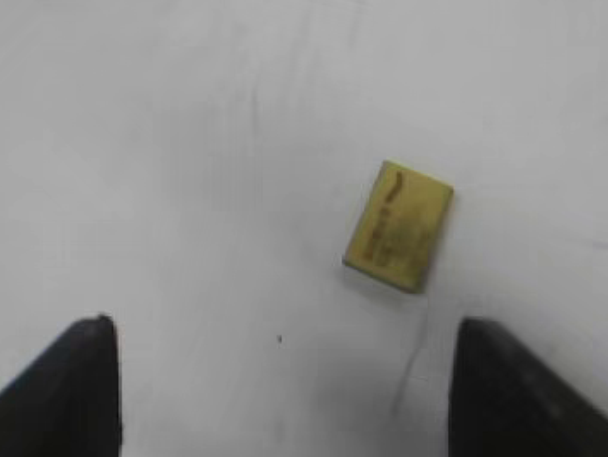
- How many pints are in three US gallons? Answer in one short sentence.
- There are 24 US pints in three US gallons.
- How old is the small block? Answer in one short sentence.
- I can't tell its age from the photo.
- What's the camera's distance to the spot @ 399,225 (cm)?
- Around 23.3 centimetres.
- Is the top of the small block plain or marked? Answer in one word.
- Marked
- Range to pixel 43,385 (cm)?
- Around 9.6 centimetres.
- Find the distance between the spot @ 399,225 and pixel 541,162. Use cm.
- Around 4.8 centimetres.
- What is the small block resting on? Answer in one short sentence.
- It is resting on a white surface.
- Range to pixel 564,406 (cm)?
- Around 9.6 centimetres.
